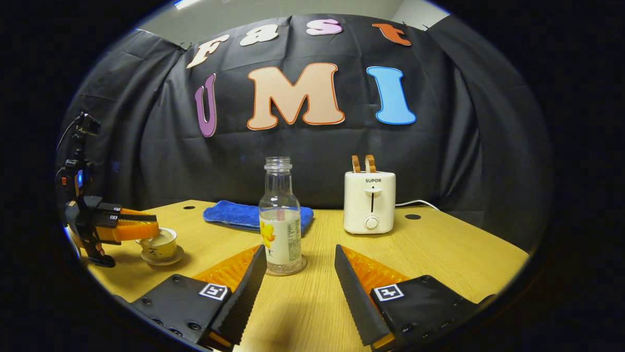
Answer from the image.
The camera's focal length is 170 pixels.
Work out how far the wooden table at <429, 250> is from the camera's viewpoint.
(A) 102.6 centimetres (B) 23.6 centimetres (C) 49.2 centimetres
(B) 23.6 centimetres
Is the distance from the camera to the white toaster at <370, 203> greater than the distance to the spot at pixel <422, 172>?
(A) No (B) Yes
(A) No
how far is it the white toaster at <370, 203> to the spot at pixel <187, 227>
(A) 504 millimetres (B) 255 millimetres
(A) 504 millimetres
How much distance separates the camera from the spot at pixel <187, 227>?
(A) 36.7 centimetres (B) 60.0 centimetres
(A) 36.7 centimetres
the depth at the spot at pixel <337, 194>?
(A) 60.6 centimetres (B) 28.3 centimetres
(A) 60.6 centimetres
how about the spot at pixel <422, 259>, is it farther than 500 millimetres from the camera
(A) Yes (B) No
(B) No
